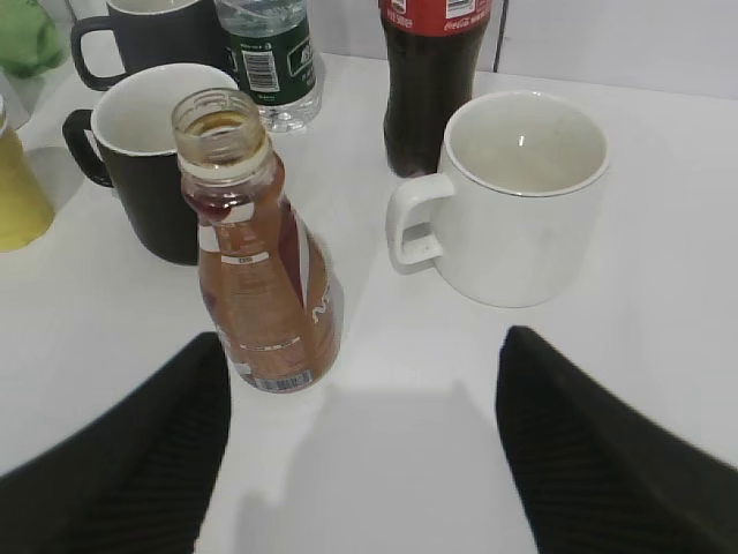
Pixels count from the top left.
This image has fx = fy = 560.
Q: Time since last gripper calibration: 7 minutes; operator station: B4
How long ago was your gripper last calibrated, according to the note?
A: 7 minutes ago
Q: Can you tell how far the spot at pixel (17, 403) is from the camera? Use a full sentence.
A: From the viewpoint of this photo, the spot at pixel (17, 403) is 27.4 cm away.
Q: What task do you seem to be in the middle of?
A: Possibly reaching for a mug or bottle
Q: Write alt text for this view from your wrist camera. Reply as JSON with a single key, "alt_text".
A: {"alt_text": "Mugs and drink bottles standing on a white tabletop, with two dark gripper fingers in the foreground."}
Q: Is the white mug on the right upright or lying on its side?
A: The white mug is standing upright.
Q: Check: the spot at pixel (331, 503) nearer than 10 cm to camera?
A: No
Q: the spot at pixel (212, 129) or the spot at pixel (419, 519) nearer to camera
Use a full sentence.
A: Of the two, the spot at pixel (212, 129) and the spot at pixel (419, 519), the one nearest the camera is the spot at pixel (212, 129).
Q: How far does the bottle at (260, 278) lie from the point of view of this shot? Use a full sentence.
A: The bottle at (260, 278) has a depth from the camera of 20.9 cm.
